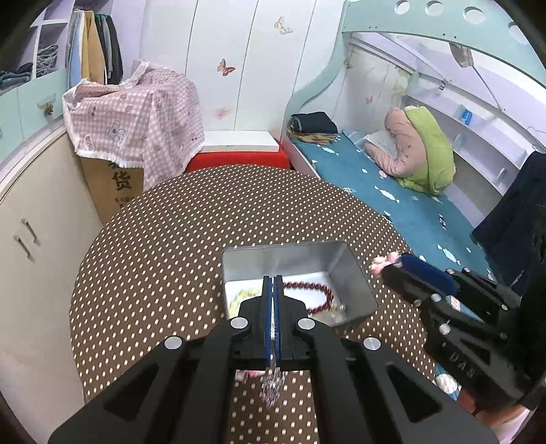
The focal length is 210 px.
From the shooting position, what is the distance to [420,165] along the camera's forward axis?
111.0cm

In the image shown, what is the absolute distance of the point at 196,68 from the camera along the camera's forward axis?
1.058 m

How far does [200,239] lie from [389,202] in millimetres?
1052

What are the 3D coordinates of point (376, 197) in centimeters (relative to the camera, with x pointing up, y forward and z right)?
(17.1, 104.0, 55.7)

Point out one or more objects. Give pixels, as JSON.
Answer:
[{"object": "red bead bracelet", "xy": [320, 299]}]

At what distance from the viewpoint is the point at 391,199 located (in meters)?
1.059

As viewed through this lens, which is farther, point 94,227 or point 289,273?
point 94,227

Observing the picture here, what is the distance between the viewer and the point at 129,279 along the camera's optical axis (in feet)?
0.741

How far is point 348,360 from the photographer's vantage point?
6.3cm

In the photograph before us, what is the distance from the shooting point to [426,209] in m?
1.086

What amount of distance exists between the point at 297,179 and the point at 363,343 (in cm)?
41.9

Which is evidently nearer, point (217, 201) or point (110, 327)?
point (110, 327)

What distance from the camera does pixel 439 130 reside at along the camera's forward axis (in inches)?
40.84

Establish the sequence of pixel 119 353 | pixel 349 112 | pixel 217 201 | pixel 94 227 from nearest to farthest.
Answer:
1. pixel 119 353
2. pixel 217 201
3. pixel 94 227
4. pixel 349 112

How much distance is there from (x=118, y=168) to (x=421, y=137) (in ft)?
5.809

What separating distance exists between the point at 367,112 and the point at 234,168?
1.717 m

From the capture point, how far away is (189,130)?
1.108 metres

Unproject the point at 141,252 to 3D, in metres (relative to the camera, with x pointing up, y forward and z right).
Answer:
(-0.033, 0.258, -0.190)
